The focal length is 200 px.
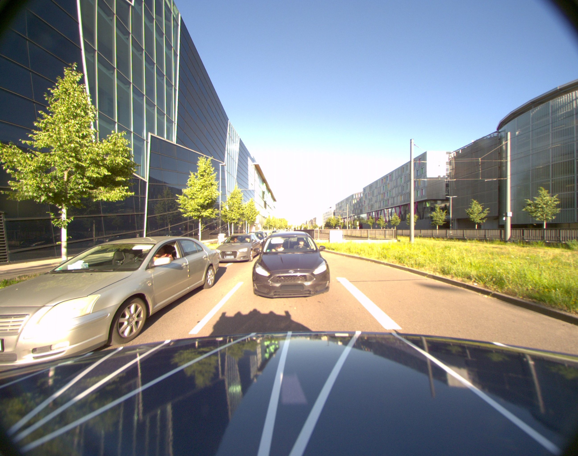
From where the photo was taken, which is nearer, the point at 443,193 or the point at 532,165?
the point at 532,165

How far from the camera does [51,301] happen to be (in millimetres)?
2482

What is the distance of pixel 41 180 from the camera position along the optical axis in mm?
5903

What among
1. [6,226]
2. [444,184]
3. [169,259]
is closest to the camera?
[169,259]

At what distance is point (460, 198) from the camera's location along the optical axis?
54556 millimetres

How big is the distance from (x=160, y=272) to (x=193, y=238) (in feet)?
75.8

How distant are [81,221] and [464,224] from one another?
76.6 m

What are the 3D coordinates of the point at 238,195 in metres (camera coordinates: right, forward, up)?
(-6.69, 26.47, 4.51)

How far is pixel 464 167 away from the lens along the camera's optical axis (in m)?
53.2

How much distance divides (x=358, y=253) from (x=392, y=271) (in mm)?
4231

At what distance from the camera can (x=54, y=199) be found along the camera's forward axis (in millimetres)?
6316

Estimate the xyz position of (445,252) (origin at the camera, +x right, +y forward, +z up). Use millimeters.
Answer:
(9171, 11995, -1298)

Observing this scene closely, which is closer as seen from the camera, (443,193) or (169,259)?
(169,259)

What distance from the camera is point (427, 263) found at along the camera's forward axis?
7.55m

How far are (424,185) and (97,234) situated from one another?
8278 cm

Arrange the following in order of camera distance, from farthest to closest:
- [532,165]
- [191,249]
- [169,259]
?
1. [532,165]
2. [191,249]
3. [169,259]

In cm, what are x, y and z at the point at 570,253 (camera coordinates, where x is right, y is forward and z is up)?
(1675, 1213, -140)

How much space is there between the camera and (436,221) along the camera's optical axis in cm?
4898

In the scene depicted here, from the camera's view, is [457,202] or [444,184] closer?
[457,202]

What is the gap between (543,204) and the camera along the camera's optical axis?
2812 cm

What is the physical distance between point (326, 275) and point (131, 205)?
16.7 m

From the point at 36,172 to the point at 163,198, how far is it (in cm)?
1326

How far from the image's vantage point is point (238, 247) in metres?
9.95
